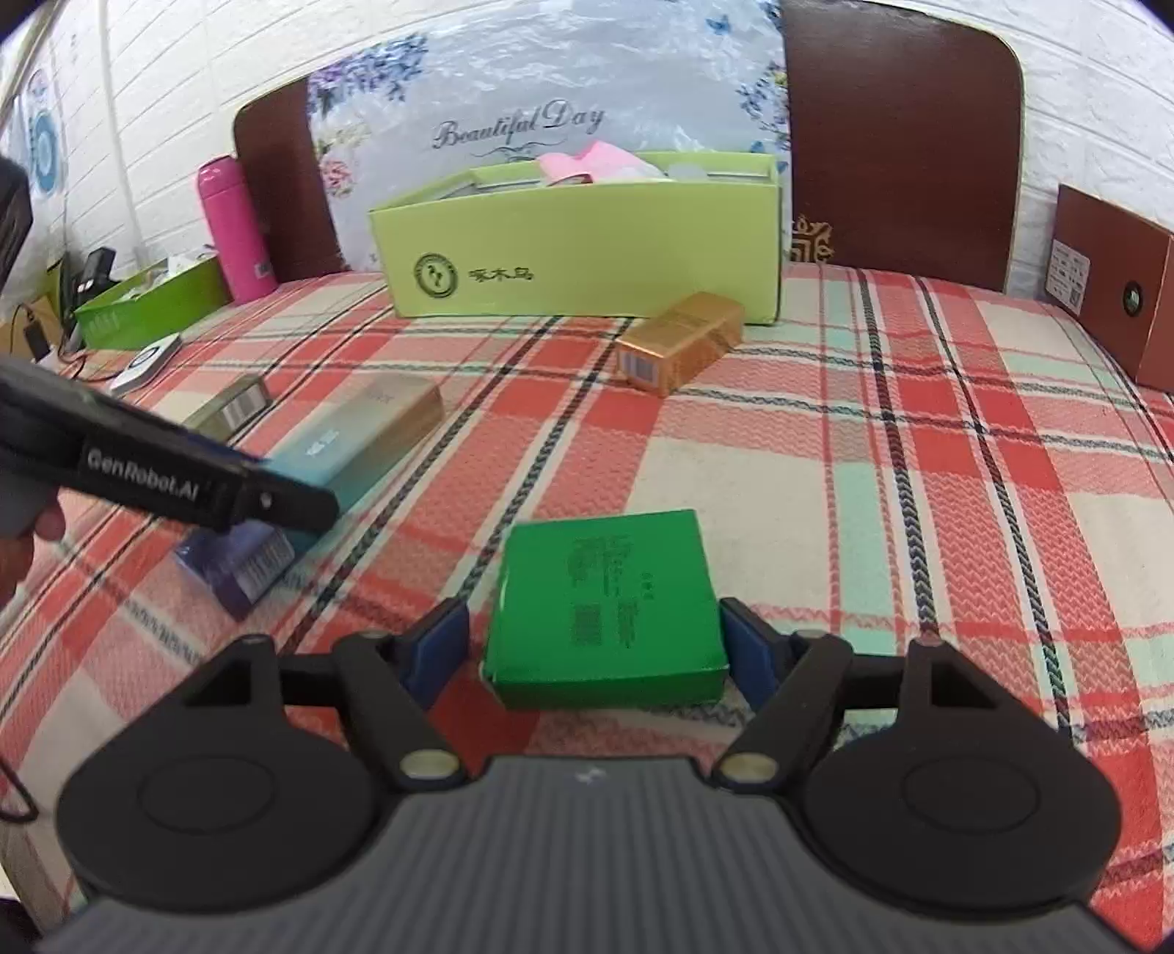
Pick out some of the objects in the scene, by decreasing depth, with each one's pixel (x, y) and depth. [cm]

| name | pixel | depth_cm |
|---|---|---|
| pink bottle | [230, 213] | 49.7 |
| white device | [152, 359] | 40.0 |
| pink plastic packet | [601, 161] | 38.3 |
| brown wooden chair | [906, 125] | 31.7 |
| small grey box | [224, 415] | 28.6 |
| orange box | [660, 354] | 25.6 |
| blue and beige box | [348, 450] | 21.9 |

